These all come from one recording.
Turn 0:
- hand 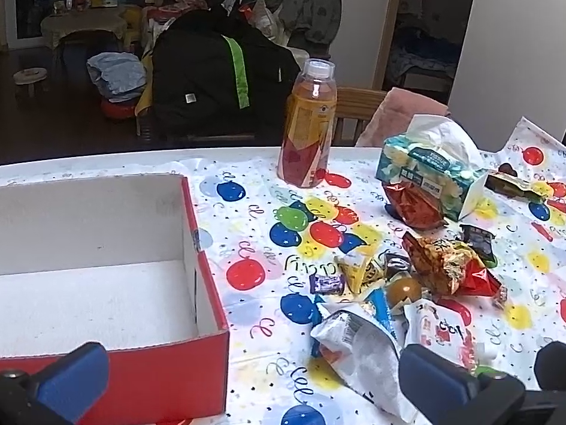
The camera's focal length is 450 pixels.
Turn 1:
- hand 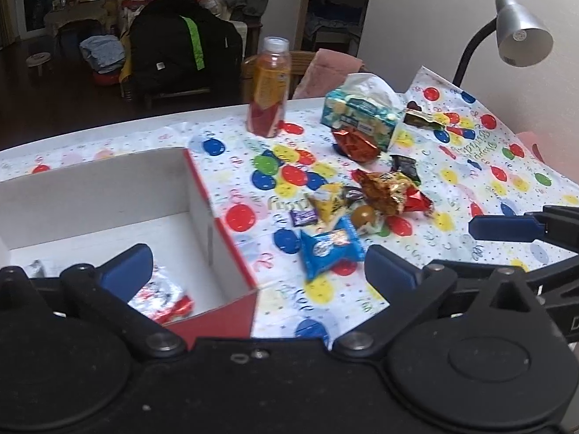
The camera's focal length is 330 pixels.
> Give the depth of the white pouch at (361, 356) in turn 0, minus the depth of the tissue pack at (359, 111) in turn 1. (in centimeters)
-23.9 cm
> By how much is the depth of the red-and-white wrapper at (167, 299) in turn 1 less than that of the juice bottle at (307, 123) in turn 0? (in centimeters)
29.0 cm
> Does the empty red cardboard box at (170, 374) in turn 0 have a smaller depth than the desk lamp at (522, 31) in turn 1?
Yes
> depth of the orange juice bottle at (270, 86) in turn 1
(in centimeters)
~55.8 cm
